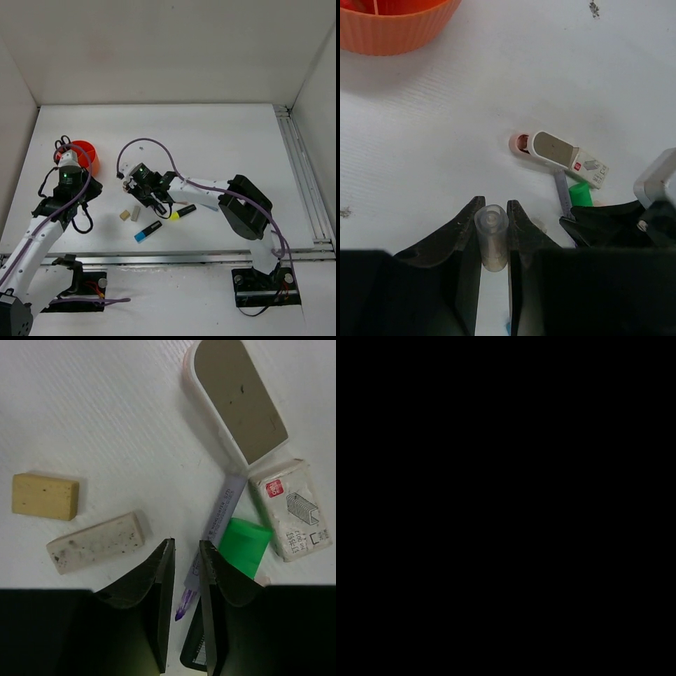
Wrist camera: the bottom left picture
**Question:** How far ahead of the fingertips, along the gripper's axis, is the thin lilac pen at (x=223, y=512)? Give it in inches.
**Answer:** 1 inch

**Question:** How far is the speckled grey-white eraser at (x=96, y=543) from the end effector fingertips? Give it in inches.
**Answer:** 2 inches

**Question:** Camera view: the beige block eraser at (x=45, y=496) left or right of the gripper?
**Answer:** Left

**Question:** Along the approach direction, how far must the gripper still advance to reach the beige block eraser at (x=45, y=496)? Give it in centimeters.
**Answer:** 2 centimeters

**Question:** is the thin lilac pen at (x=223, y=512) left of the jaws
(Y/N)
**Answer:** N

